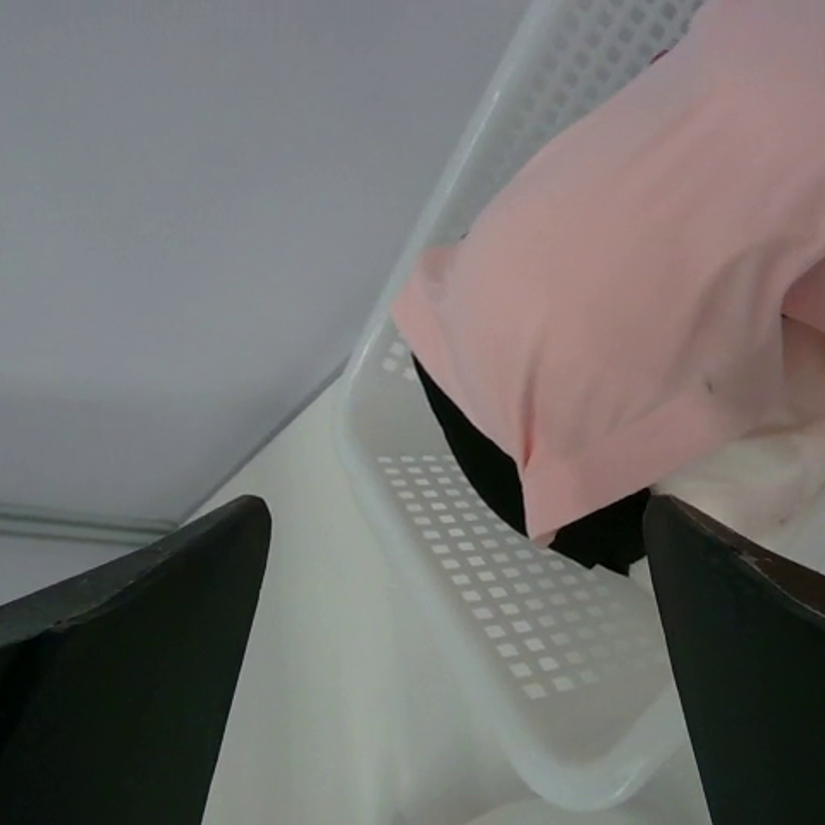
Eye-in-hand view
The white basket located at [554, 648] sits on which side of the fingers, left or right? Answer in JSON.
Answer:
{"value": "right"}
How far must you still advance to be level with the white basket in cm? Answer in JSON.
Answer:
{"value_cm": 2.6}
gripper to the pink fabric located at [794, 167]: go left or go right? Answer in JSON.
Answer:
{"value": "right"}
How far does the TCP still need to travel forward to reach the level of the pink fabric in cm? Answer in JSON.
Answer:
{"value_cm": 5.6}
